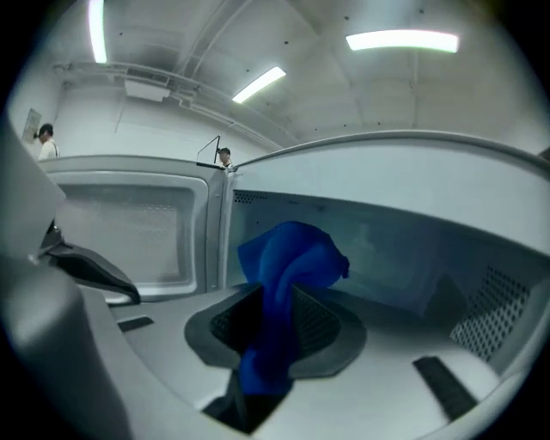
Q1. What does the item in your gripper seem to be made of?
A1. Soft fabric

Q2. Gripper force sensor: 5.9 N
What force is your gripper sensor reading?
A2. 5.9 N

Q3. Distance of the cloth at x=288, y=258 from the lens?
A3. 106 mm

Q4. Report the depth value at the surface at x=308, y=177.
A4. 83 mm

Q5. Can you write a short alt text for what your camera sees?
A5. A gripper holds a piece of fabric in front of an open microwave-like appliance in a bright room.

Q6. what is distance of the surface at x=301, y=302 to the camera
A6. 83 mm

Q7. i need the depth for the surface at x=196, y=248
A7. 176 mm

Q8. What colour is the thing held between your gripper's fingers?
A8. It is blue.

